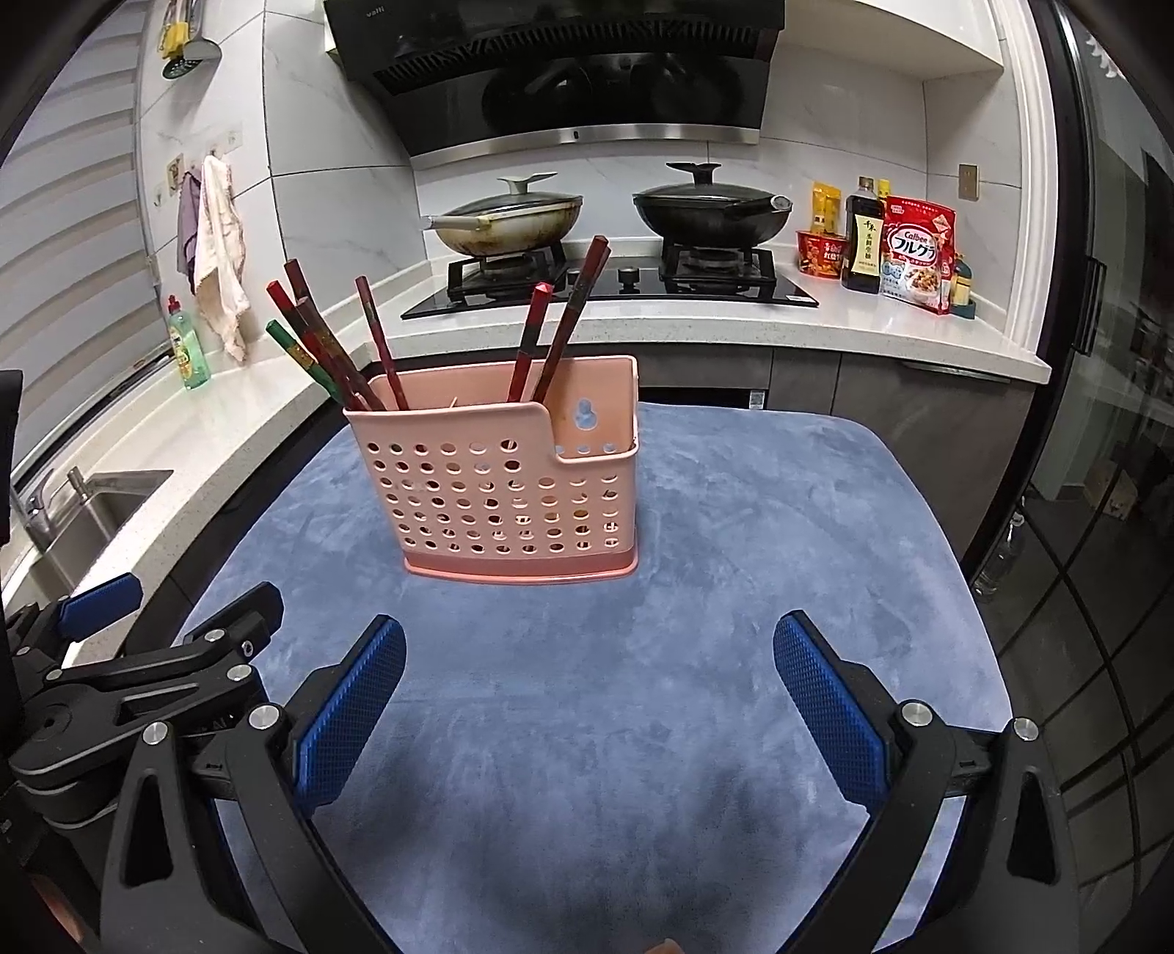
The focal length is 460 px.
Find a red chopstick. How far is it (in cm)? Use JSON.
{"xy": [544, 293], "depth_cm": 18.4}
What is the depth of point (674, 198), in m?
0.68
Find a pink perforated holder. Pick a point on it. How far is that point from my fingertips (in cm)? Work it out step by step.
Where the fingertips would meet: at (593, 619), depth ≈ 12.9 cm
Pink perforated holder: at (491, 492), depth ≈ 28.1 cm
Ahead = object depth - fingertip depth = 28.1 - 12.9 = 15.2 cm
Right of the fingertips ≈ -6.3 cm
Down from the fingertips ≈ -3.8 cm
Straight-line distance = sqrt(ahead^2 + right^2 + down^2) = sqrt(15.2^2 + (-6.3)^2 + (-3.8)^2) = 16.9 cm
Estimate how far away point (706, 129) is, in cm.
79.8
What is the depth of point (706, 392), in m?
0.70
